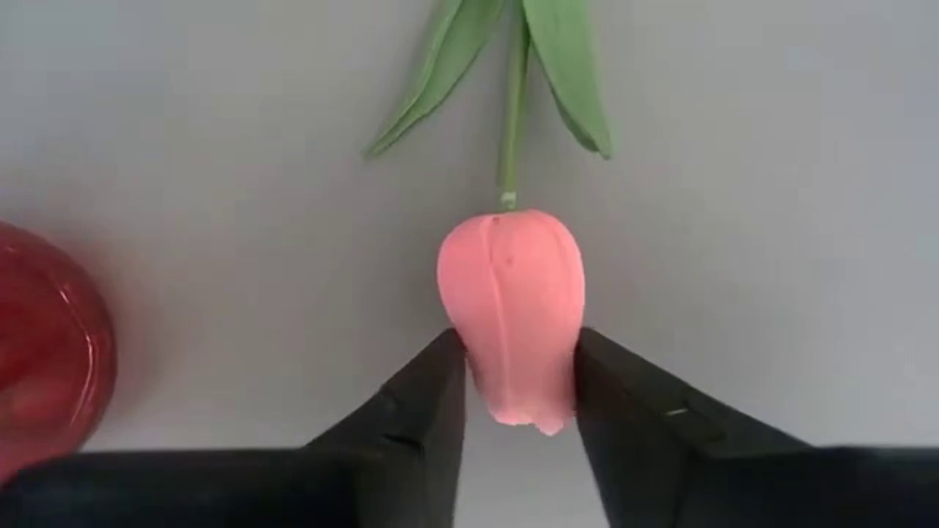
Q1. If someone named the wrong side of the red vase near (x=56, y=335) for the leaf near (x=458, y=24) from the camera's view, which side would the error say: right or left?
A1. left

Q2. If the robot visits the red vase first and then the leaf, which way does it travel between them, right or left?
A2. right

